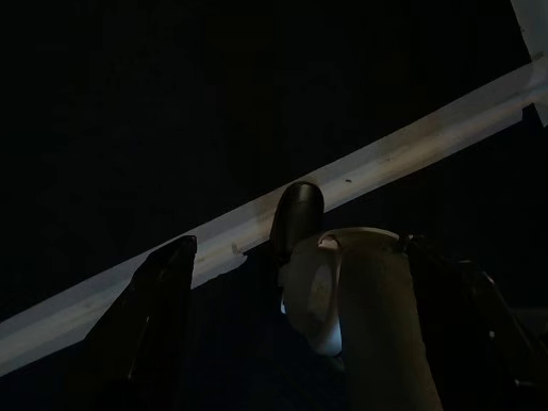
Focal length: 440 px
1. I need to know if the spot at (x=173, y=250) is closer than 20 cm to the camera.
yes
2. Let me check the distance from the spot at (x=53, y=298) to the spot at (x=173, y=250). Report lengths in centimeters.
60.6
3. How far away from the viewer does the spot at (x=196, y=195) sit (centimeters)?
61.7
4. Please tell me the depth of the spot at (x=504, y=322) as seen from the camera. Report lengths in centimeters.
7.4
